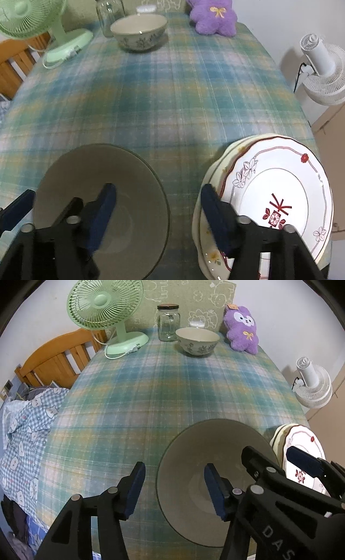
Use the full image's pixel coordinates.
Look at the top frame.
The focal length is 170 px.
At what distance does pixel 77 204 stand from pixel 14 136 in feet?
0.992

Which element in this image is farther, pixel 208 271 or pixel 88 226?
pixel 208 271

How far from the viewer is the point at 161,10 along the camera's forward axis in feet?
1.427

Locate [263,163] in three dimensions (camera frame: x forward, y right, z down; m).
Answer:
(0.175, 0.108, 0.027)

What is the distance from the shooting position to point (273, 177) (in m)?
0.178

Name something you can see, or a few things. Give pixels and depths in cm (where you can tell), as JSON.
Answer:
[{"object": "patterned bowl", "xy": [139, 31]}, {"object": "tablecloth", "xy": [159, 94], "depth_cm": 27.6}]

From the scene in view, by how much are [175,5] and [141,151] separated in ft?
1.651

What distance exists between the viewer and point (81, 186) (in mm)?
134

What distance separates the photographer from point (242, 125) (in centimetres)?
24.8

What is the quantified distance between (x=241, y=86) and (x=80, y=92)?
1.016ft

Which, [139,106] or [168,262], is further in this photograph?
[139,106]

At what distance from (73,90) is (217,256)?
1.191 feet

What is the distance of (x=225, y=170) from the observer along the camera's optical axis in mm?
166

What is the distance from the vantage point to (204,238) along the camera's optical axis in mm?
139

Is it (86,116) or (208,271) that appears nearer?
(208,271)

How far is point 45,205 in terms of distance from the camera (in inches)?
4.44

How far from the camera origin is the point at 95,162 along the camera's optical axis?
0.437 ft

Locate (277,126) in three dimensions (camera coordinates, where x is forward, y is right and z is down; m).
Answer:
(0.249, 0.184, -0.024)
